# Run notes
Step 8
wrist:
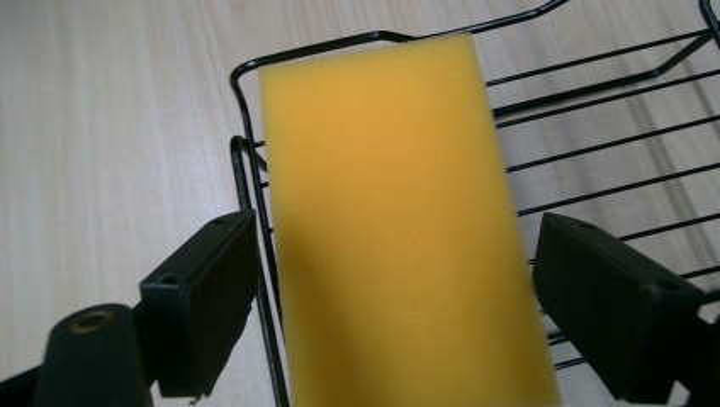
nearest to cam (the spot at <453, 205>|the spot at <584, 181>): spot at <453, 205>
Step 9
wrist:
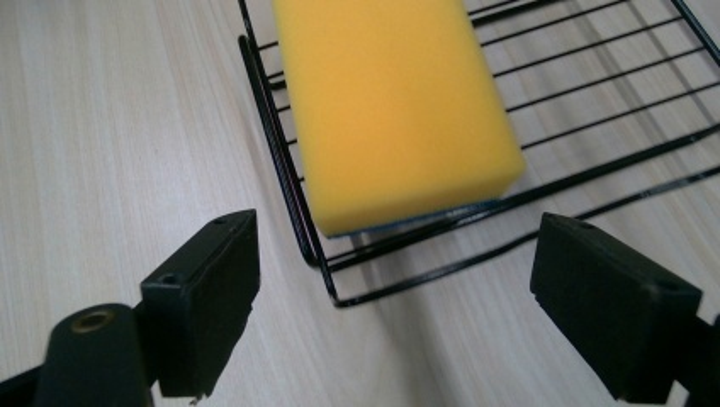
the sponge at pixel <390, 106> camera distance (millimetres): 122
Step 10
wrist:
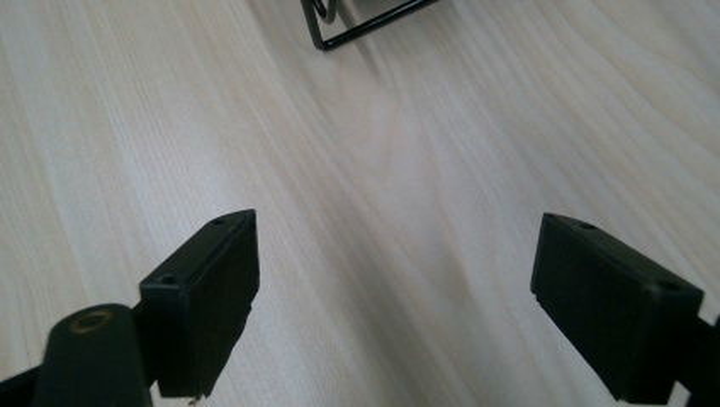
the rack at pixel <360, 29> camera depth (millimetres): 163
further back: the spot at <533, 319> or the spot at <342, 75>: spot at <342, 75>
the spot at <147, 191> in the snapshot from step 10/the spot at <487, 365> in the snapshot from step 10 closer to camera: spot at <487, 365> in the snapshot from step 10
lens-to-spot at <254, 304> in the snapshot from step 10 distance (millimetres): 143
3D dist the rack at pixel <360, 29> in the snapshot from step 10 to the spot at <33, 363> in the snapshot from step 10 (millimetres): 191
